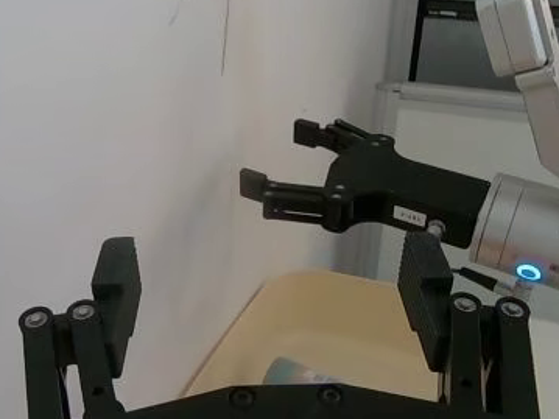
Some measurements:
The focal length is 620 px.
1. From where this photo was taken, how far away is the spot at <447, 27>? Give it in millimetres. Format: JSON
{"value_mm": 993}
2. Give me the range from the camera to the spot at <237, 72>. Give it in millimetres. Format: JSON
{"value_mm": 456}
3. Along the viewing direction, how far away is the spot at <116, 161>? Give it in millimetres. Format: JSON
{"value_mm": 333}
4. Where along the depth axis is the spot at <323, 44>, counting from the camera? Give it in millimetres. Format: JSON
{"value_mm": 648}
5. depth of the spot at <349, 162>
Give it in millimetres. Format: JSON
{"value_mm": 415}
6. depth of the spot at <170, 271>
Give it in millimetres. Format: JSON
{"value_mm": 421}
